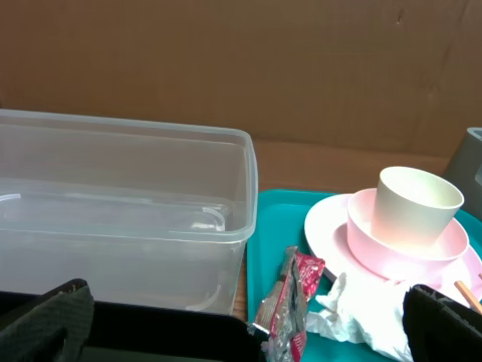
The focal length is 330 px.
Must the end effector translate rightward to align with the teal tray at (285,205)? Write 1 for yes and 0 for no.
1
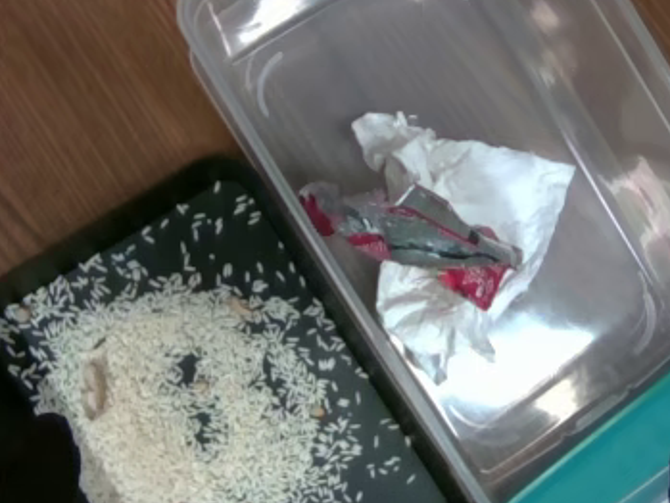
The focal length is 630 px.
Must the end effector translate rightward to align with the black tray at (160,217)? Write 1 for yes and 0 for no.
0
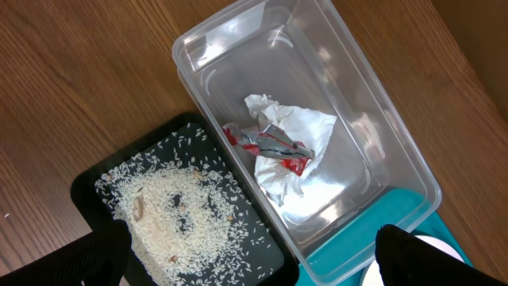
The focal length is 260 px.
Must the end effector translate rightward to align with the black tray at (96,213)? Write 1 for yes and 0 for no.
0
